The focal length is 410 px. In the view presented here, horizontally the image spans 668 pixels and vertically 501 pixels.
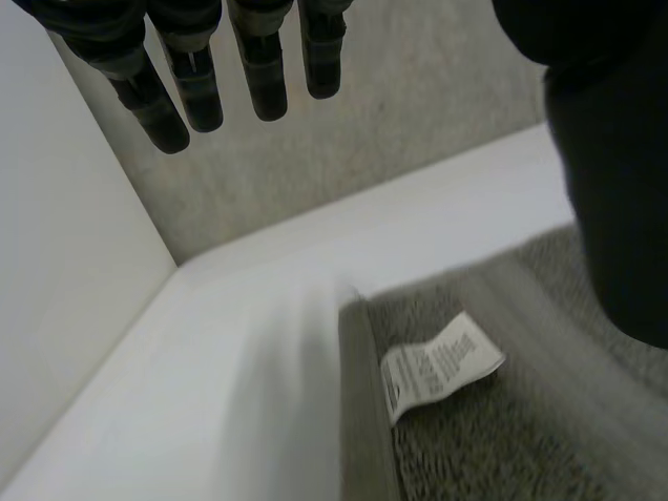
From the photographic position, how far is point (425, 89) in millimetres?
549

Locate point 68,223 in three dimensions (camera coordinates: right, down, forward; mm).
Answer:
(-266, -27, 412)

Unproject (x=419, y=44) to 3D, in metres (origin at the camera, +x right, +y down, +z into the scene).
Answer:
(0.110, -0.265, 0.530)

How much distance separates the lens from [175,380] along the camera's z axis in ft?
0.988

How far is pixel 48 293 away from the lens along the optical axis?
1.162ft

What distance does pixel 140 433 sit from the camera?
0.847 feet

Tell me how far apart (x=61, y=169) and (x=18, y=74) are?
0.104 metres

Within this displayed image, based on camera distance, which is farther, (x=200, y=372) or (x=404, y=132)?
(x=404, y=132)

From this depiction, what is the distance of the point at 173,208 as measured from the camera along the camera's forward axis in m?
0.587

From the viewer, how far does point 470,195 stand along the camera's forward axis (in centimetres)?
42.9

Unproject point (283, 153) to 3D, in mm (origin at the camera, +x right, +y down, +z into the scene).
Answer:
(-70, -133, 569)

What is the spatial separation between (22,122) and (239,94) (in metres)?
0.242

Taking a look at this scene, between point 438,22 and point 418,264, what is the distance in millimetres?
360

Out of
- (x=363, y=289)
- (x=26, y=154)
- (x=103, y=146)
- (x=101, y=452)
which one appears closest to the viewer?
(x=101, y=452)

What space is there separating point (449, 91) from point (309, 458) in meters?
0.503

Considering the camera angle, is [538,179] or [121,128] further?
[121,128]

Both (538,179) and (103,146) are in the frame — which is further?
(103,146)

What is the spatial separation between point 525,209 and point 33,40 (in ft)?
1.833

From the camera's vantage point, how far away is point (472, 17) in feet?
1.712

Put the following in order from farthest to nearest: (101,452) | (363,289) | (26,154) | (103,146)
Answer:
(103,146)
(26,154)
(363,289)
(101,452)

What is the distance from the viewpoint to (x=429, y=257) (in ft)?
1.110

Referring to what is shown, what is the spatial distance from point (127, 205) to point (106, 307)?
0.551 ft

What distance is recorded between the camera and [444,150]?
57.7 centimetres
